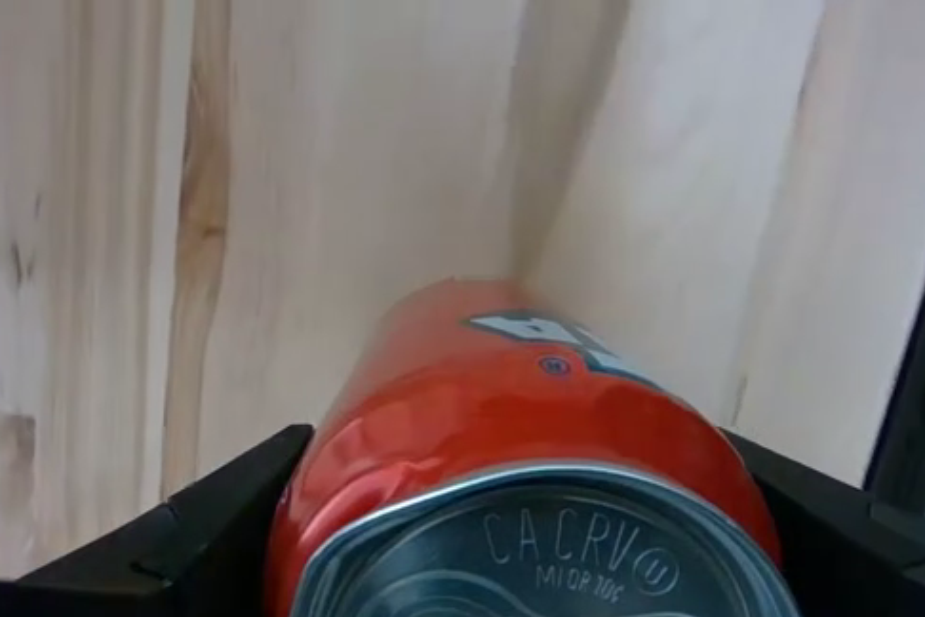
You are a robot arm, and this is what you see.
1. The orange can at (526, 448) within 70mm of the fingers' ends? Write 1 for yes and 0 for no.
1
